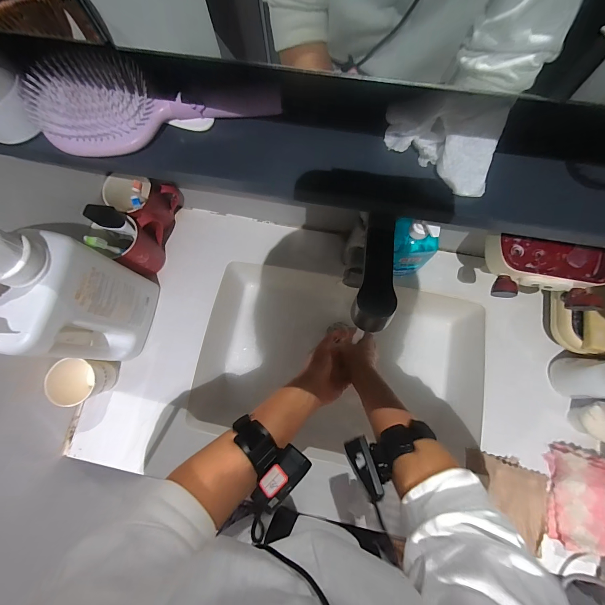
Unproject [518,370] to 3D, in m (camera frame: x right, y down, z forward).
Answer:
(0.390, 0.123, 0.539)

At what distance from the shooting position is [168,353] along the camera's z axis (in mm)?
565

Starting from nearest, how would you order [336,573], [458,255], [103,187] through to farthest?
1. [336,573]
2. [103,187]
3. [458,255]

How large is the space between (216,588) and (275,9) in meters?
0.698

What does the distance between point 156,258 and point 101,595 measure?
1.617 feet

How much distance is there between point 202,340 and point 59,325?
0.749ft

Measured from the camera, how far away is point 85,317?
0.414 meters

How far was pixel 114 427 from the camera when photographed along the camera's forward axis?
542mm

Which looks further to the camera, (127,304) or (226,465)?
(127,304)

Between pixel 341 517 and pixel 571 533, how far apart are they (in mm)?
351

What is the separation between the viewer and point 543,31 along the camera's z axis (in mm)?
360

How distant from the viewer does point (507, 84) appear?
0.390 metres

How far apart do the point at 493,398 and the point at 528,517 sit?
184 mm

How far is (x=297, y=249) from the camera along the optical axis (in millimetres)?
600

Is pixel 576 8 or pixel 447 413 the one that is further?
pixel 447 413

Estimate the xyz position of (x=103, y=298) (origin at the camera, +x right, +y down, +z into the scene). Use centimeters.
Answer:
(-29.1, -0.6, 43.8)

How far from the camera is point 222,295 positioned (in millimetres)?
596

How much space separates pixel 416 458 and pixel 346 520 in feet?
0.784

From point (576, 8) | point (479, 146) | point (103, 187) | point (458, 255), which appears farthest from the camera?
point (458, 255)

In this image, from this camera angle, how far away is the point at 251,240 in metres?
0.619

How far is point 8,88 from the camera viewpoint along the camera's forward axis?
0.852 ft

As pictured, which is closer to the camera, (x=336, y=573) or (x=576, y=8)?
(x=336, y=573)

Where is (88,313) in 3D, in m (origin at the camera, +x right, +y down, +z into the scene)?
(-0.298, 0.015, 0.416)
